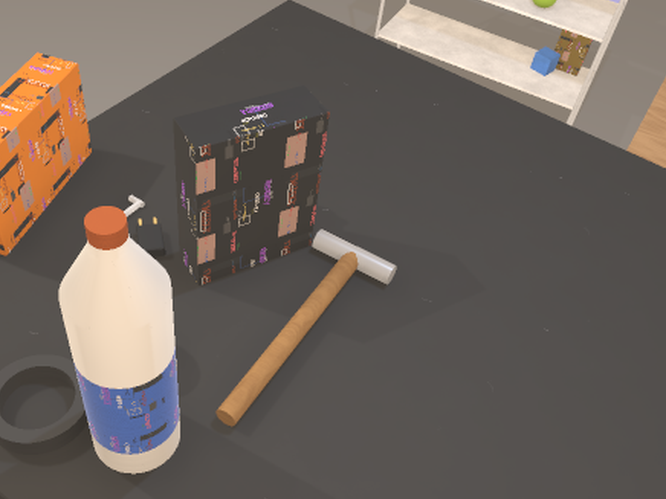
> State how much farther from the camera point (497,263) is than the hammer seen at (304,319).
(A) 37.3 inches (B) 5.4 inches (C) 10.3 inches (D) 19.7 inches
(B) 5.4 inches
> State how much farther from the camera point (17,133) is than the bottle seen at (122,345).
(A) 21.6 inches (B) 15.4 inches (C) 10.9 inches
(C) 10.9 inches
> Measure the straight-line distance from the box seen at (16,153) to point (497,263).
(A) 44.2 inches (B) 79.9 inches (C) 24.4 inches
(C) 24.4 inches
> depth from camera for the charger seen at (150,238)
(A) 17.6 inches (B) 36.5 inches
(B) 36.5 inches
> What's the camera's distance to the box seen at (16,153)?
(A) 33.8 inches (B) 17.5 inches
(A) 33.8 inches
> What's the z-distance of point (289,240) from the camera?
(A) 8.6 inches (B) 17.9 inches (C) 37.0 inches (D) 76.7 inches
(C) 37.0 inches
> How far is point (290,211) from me, looking through this camera?
(A) 74.9 inches (B) 157.8 inches (C) 35.5 inches
(C) 35.5 inches
